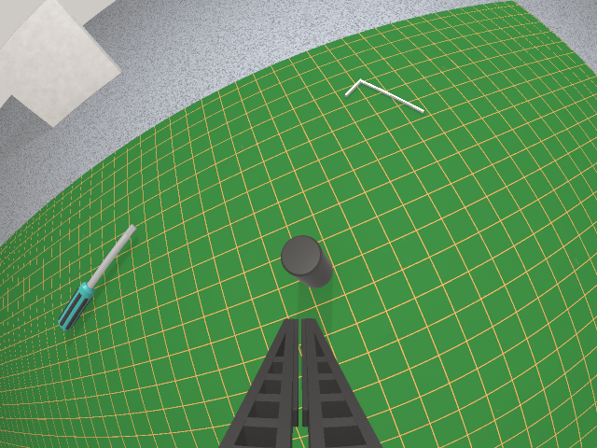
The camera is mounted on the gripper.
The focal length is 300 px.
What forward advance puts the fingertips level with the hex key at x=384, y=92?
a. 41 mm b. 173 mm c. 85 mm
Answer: b
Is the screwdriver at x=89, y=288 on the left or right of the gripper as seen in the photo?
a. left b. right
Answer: a
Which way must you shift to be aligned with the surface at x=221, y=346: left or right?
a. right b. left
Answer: b
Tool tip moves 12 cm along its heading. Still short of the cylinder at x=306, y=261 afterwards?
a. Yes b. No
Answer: b
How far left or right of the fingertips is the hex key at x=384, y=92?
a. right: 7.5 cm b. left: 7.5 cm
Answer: a
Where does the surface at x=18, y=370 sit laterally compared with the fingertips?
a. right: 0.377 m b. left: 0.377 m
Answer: b
